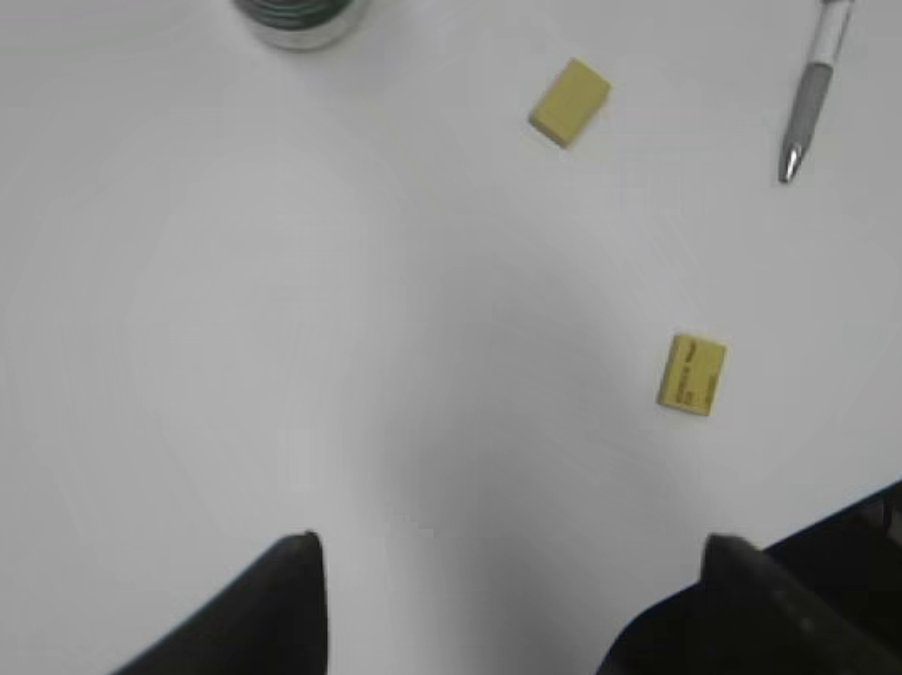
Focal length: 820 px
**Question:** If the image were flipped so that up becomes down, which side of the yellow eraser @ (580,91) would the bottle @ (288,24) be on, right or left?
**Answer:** left

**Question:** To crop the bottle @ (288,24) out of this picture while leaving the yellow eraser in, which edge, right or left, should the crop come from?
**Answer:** left

